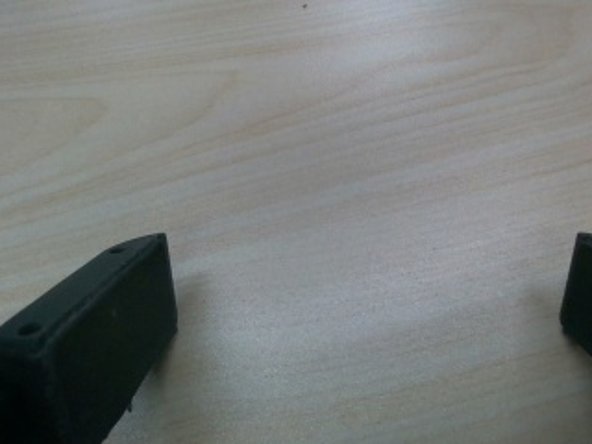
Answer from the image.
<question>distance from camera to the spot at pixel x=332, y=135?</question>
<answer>13.9 cm</answer>
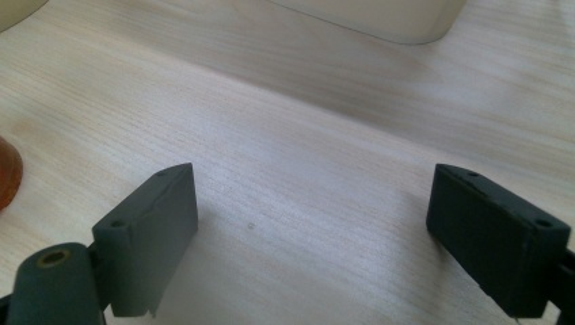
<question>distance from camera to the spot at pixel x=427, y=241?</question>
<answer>10.7 cm</answer>
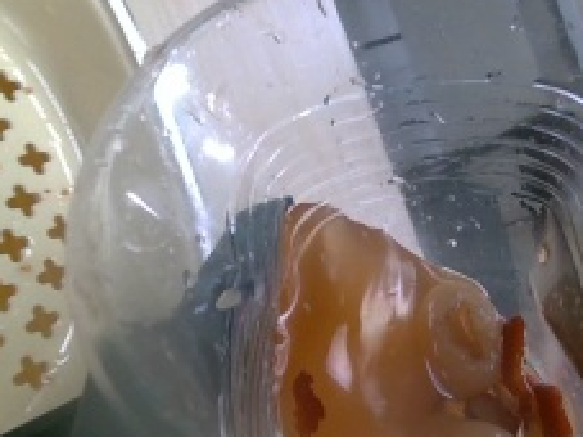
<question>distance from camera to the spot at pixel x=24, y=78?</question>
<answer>15.3 cm</answer>
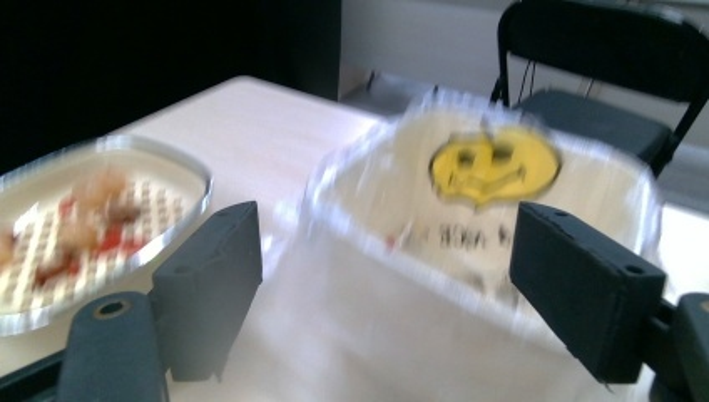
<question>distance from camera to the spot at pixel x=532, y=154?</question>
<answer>26.5 cm</answer>
